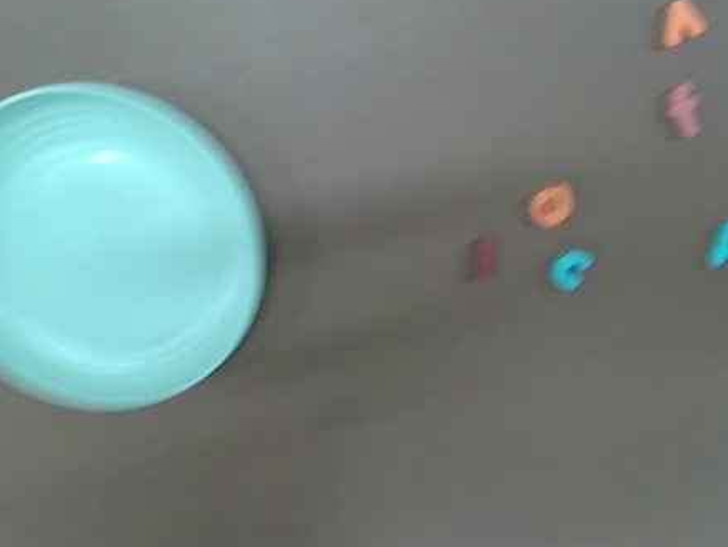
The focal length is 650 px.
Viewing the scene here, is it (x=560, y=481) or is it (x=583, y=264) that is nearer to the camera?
(x=583, y=264)

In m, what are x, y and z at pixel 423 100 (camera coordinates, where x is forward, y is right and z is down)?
(0.409, 0.037, -0.105)

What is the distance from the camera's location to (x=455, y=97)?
410 millimetres

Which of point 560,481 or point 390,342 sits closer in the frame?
point 390,342

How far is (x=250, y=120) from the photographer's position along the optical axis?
0.40 meters

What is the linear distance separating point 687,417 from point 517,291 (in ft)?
0.57

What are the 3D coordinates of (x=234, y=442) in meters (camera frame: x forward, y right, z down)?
(0.450, -0.093, 0.121)

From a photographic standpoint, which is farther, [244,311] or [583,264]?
[583,264]

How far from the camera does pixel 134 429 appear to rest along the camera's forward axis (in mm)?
440

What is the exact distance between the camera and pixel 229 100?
1.302ft

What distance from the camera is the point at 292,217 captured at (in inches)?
16.43

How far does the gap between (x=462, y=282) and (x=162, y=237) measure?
19.8cm

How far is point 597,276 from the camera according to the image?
448 millimetres

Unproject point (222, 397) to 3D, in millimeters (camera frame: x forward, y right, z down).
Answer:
(442, -99, 87)

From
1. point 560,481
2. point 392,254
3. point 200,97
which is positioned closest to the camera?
point 200,97

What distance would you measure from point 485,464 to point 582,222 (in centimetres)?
18.8

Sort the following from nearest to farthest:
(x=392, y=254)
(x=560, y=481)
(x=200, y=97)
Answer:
(x=200, y=97) < (x=392, y=254) < (x=560, y=481)

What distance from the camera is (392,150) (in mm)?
414

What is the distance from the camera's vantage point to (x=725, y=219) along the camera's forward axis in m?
0.45

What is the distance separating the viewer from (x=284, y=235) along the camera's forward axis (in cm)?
42.0

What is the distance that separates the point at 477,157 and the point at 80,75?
0.24 meters

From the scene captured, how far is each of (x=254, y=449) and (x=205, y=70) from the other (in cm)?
25.4

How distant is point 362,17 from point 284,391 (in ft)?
0.80
